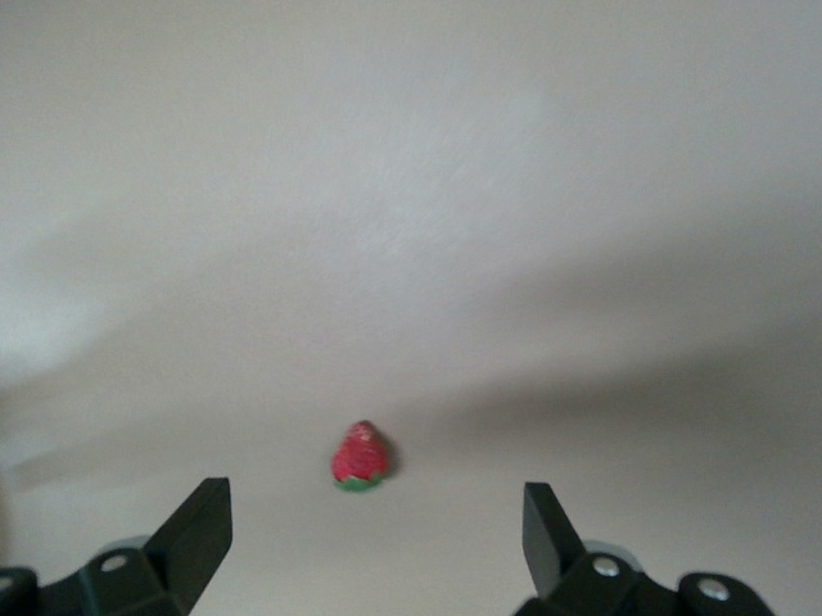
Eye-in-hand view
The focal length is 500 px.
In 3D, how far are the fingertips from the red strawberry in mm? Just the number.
125
